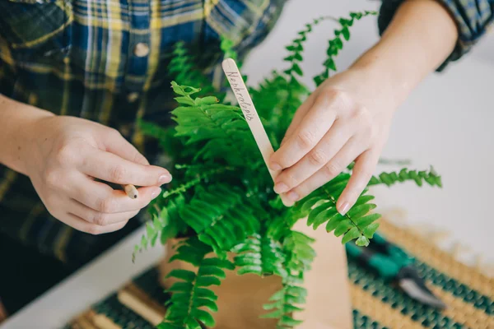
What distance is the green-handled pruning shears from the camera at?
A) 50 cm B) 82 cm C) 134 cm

B)

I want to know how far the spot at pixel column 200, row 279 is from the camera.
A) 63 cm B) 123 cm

A)

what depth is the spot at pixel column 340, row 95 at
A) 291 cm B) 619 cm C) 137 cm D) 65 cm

D)

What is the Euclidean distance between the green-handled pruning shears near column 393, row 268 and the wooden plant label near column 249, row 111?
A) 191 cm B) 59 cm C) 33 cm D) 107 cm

C)

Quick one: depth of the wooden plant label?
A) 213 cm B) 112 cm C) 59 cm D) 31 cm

C)

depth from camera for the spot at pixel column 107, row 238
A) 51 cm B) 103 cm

B)

